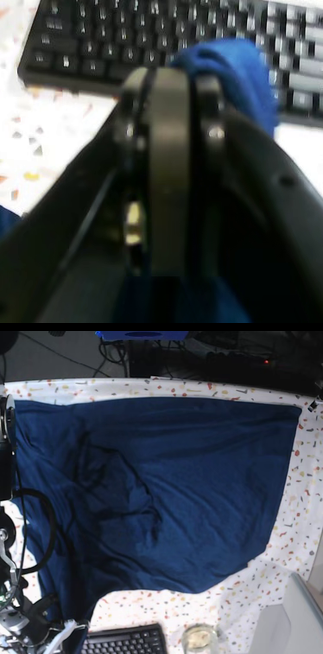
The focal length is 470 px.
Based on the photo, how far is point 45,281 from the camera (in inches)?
2.47

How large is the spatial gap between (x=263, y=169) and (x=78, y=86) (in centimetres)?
36.6

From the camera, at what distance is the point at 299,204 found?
7.6 centimetres

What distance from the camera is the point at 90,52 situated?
440mm

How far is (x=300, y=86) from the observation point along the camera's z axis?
1.421 ft

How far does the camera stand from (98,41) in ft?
1.464

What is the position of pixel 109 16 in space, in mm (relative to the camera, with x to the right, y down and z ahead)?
(-50, -141, 460)

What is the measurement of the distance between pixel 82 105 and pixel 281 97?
0.592ft

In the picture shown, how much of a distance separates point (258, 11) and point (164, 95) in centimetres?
40.5

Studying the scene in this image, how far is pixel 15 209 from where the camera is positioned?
381 millimetres

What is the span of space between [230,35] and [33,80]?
0.627 ft

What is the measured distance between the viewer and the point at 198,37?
0.453m

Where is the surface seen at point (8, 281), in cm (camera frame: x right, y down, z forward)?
(-2.0, 1.5, 6.3)

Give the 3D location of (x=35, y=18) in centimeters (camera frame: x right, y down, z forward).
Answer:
(-12.0, -13.8, 45.6)

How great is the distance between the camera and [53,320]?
0.063m

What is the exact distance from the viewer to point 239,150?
0.090 m
